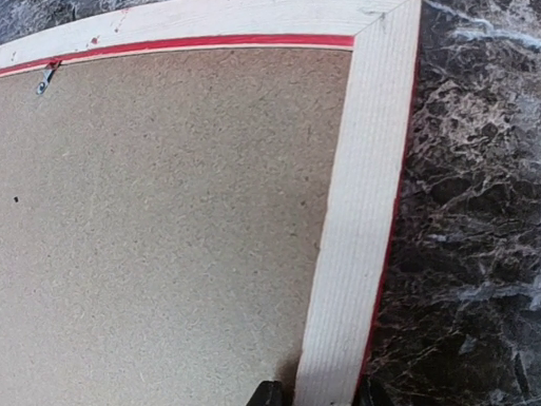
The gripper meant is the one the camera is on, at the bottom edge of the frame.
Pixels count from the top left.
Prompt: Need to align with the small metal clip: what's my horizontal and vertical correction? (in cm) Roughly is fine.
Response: 13 to the left and 9 up

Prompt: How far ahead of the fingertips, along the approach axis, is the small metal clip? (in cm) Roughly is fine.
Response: 8

